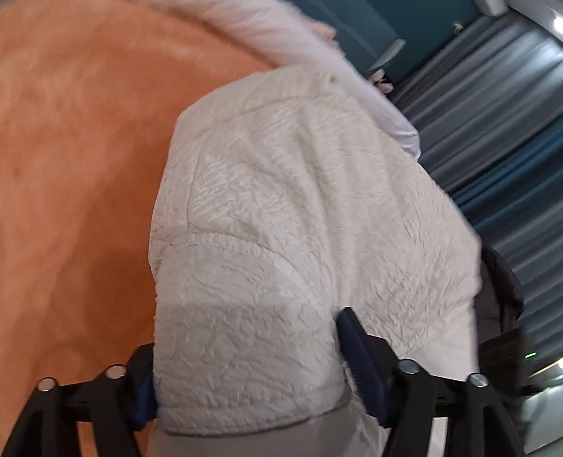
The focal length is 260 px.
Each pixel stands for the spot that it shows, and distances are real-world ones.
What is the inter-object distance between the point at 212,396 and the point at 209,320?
2.6cm

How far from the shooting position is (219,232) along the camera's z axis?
106 mm

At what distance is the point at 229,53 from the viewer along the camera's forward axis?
1.869 ft

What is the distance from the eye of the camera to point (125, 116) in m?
0.24

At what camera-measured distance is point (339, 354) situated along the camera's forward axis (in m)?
0.10

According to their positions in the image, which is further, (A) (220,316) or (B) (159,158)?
(B) (159,158)

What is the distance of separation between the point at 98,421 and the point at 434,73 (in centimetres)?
242.2

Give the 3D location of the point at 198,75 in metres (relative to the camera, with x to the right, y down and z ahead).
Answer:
(-0.142, -0.280, 0.400)

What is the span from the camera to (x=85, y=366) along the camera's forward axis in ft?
0.38

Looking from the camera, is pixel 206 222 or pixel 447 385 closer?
pixel 447 385

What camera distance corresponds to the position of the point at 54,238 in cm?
13.9

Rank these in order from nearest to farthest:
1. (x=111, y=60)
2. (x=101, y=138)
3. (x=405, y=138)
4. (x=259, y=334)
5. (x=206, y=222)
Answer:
1. (x=259, y=334)
2. (x=206, y=222)
3. (x=101, y=138)
4. (x=111, y=60)
5. (x=405, y=138)

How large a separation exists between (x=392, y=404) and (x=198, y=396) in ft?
0.20

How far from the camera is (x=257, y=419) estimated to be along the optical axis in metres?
0.07

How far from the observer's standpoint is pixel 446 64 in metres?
1.50

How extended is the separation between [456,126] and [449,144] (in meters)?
0.15

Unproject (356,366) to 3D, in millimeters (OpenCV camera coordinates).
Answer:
(29, 50, 85)
